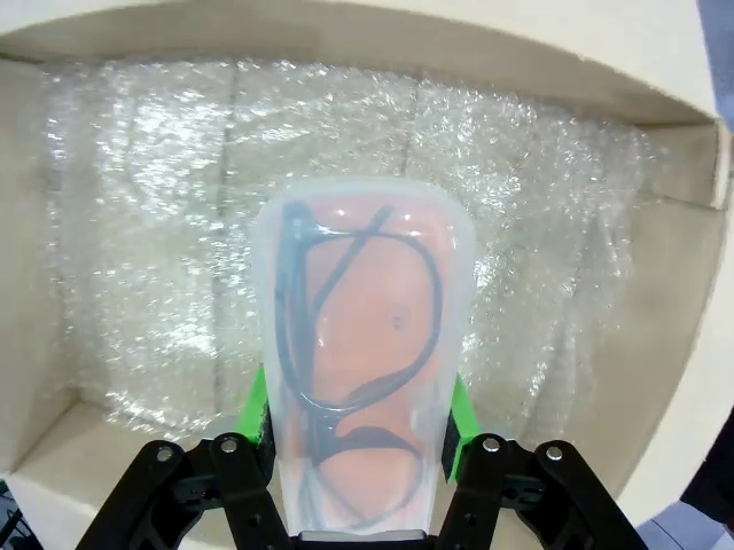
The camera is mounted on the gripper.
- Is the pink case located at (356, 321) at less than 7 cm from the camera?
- no
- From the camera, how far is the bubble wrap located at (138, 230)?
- about 21.9 cm
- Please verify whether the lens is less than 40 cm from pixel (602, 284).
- yes
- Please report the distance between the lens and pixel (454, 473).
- about 10.8 cm
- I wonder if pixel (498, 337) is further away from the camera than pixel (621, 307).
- yes
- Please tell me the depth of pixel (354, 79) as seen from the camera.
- about 19.7 cm
